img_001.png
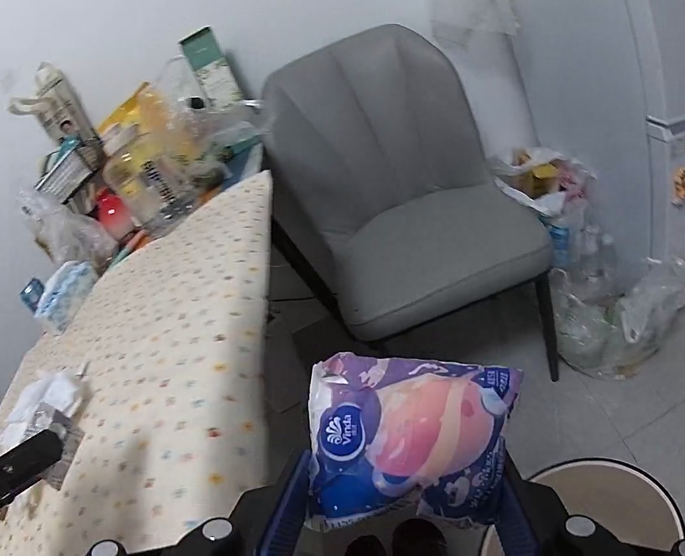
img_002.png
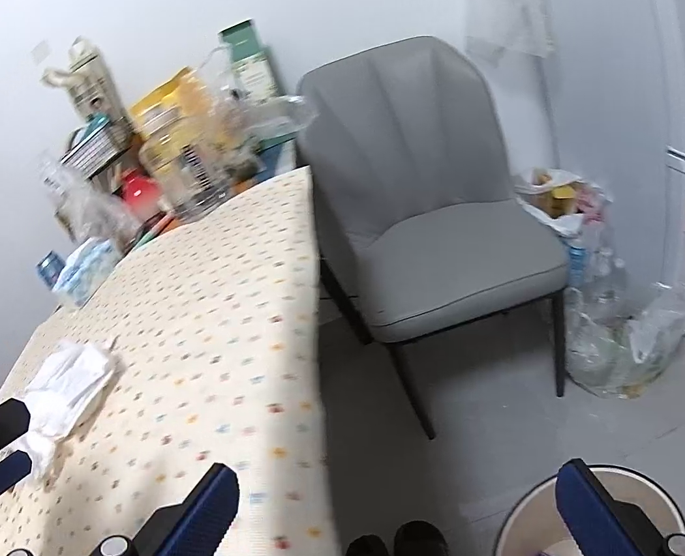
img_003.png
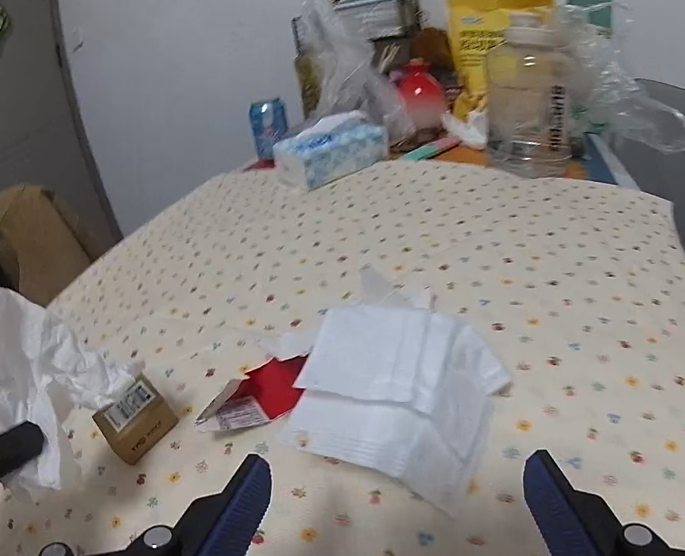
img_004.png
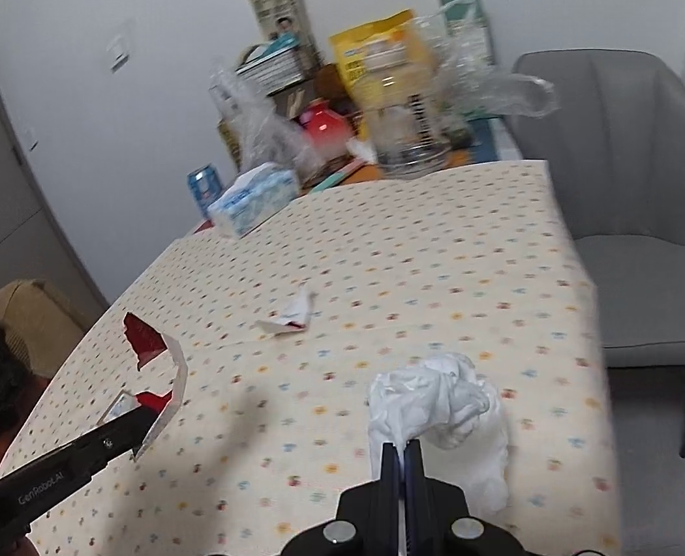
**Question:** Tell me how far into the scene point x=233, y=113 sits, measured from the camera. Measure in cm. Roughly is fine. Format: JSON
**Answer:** {"value_cm": 79}

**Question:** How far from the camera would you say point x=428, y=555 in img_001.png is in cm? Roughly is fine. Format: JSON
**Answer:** {"value_cm": 64}

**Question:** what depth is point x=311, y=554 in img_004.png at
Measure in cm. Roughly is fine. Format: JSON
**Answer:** {"value_cm": 6}

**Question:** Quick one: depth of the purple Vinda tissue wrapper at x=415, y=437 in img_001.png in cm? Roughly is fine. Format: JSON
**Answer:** {"value_cm": 10}

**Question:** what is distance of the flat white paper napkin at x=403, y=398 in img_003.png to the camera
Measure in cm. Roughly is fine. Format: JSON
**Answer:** {"value_cm": 17}

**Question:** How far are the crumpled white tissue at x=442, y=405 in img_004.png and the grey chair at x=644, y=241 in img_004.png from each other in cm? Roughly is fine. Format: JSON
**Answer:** {"value_cm": 92}

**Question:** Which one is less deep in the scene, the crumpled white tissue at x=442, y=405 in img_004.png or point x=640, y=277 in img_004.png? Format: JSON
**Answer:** {"value": "crumpled white tissue at x=442, y=405 in img_004.png"}

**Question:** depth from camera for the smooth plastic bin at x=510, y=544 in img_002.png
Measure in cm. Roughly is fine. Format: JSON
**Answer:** {"value_cm": 38}

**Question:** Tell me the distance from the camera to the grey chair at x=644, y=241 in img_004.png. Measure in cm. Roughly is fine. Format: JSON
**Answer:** {"value_cm": 75}

